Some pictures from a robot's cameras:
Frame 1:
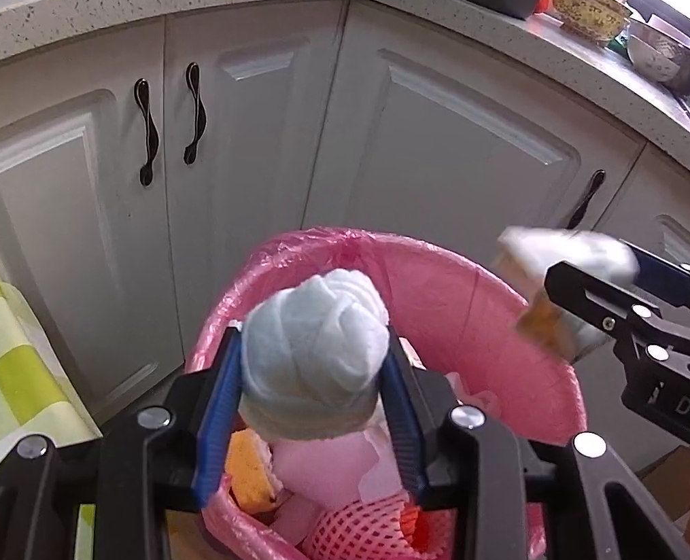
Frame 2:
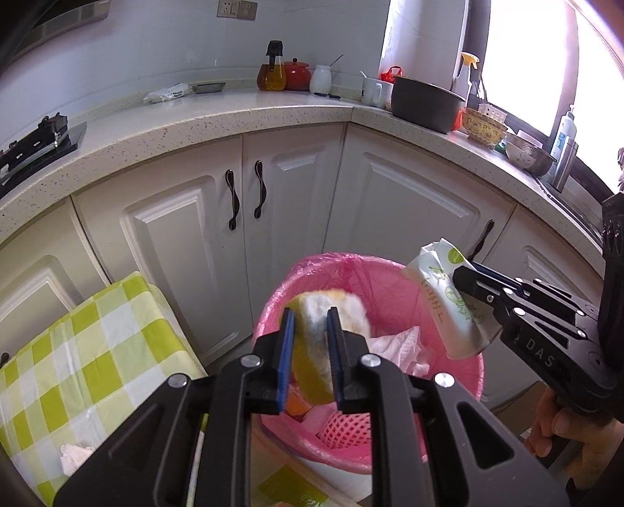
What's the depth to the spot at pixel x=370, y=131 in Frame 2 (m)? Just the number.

0.506

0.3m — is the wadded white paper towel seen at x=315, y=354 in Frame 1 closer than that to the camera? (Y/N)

Y

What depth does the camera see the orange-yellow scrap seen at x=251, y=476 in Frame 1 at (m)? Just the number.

0.237

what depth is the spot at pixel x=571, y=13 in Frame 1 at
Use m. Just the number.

0.512

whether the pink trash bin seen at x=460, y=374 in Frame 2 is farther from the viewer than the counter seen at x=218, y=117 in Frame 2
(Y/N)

N

